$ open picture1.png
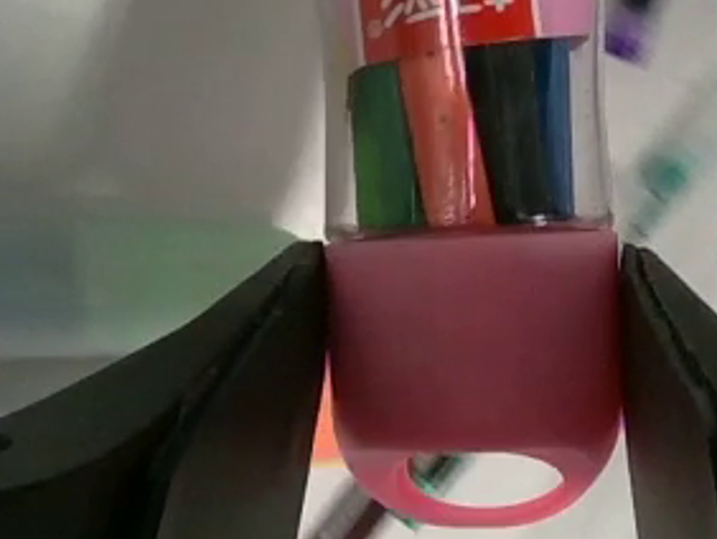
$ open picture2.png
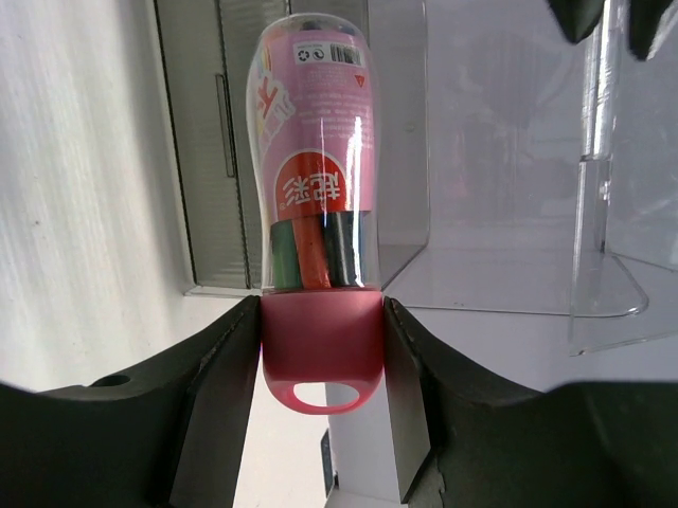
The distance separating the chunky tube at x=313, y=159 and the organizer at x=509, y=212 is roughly 0.39 m.
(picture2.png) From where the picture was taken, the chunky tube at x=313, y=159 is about 0.13 m away.
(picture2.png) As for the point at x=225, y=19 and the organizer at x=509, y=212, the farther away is the organizer at x=509, y=212.
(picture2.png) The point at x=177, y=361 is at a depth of 0.09 m.
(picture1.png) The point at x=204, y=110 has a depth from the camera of 0.18 m.
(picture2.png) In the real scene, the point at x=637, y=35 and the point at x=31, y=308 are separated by 0.29 m, point to point.
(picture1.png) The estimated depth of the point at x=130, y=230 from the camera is 0.18 m.
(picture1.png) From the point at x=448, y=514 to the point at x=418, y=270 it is 0.04 m.
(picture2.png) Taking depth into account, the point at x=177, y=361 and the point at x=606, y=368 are 0.57 m apart.
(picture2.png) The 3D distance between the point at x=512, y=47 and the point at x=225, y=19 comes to 0.30 m.
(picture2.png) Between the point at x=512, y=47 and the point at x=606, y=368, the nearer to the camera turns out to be the point at x=512, y=47.
